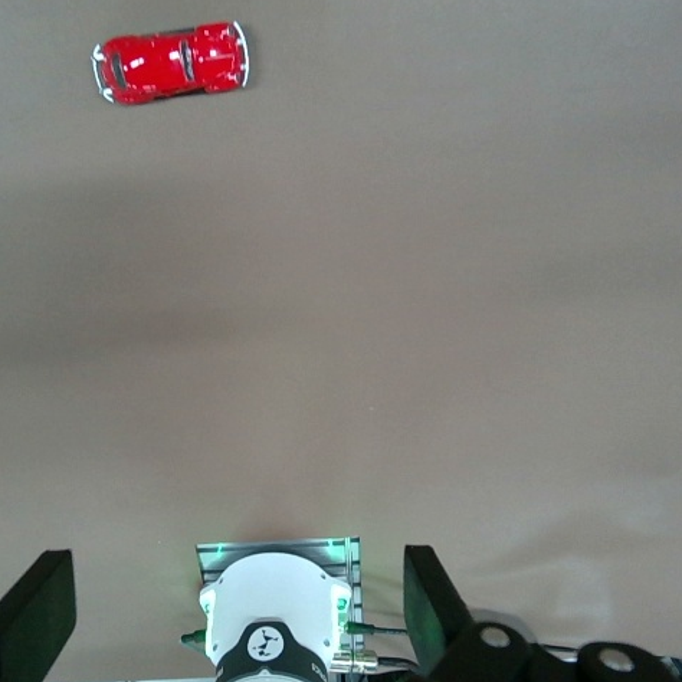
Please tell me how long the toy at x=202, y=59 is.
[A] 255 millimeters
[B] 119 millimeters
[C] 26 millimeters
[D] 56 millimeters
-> B
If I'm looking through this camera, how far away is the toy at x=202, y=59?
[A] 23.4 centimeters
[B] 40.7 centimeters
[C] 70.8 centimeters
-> B
